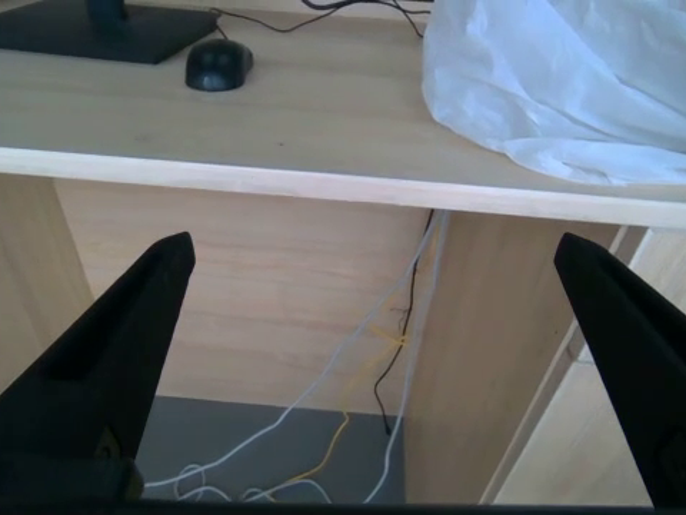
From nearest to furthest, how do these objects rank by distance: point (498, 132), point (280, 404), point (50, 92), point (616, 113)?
point (616, 113) → point (498, 132) → point (50, 92) → point (280, 404)

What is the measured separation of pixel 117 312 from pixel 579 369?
0.387 meters

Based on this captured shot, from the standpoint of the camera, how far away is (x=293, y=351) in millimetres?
1049

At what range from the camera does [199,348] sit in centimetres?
107.2

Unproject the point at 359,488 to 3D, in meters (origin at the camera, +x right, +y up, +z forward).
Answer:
(0.035, -0.508, 1.013)

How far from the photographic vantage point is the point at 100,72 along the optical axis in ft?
1.364

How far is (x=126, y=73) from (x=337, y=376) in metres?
0.798

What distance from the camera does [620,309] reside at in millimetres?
100

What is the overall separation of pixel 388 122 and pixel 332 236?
0.505m

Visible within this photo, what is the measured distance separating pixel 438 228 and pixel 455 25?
47.7 centimetres

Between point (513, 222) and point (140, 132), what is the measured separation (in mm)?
377

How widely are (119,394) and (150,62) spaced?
433 millimetres

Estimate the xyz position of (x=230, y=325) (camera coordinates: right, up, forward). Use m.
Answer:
(-0.247, -0.149, 1.017)

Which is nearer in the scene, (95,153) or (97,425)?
(97,425)

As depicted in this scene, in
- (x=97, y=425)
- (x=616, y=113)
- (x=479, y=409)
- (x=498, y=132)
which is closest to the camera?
(x=97, y=425)

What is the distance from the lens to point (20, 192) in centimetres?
75.0

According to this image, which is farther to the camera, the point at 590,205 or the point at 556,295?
the point at 556,295

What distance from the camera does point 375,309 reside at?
3.075 feet

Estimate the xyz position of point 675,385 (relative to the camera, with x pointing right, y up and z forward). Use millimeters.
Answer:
(59, -23, 82)

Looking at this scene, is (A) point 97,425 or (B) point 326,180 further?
(B) point 326,180

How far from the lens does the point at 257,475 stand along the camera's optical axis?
103.1cm

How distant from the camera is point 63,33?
1.535 feet

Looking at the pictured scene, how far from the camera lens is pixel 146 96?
37.4 cm
